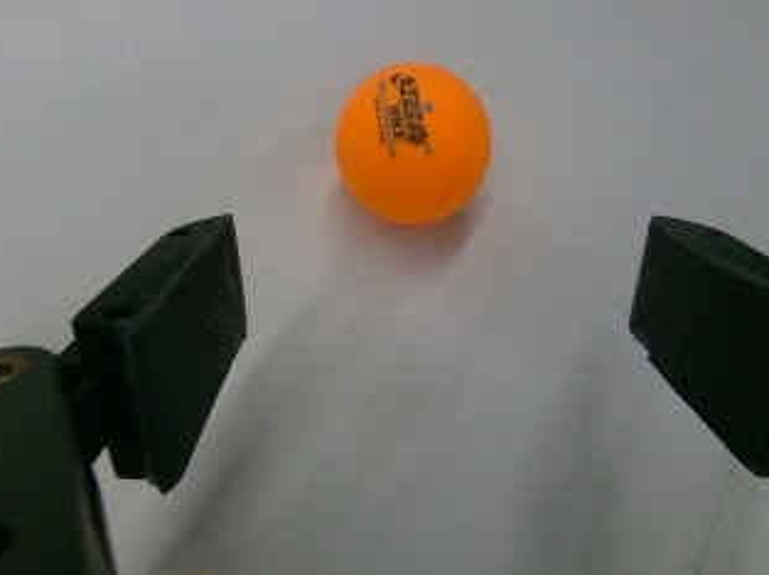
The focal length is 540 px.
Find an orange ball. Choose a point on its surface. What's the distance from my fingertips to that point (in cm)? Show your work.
Where the fingertips would meet: at (428, 271), depth ≈ 10.8 cm
Orange ball: at (413, 131), depth ≈ 11.9 cm
Forward = object depth - fingertip depth = 11.9 - 10.8 = 1.1 cm
Right of the fingertips ≈ -0.3 cm
Down from the fingertips ≈ -3.2 cm
Distance = √(forward² + right² + down²) = √(1.1² + (-0.3)² + (-3.2)²) = 3.4 cm
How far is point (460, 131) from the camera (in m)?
0.123
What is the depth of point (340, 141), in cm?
13.0
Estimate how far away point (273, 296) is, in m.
0.138
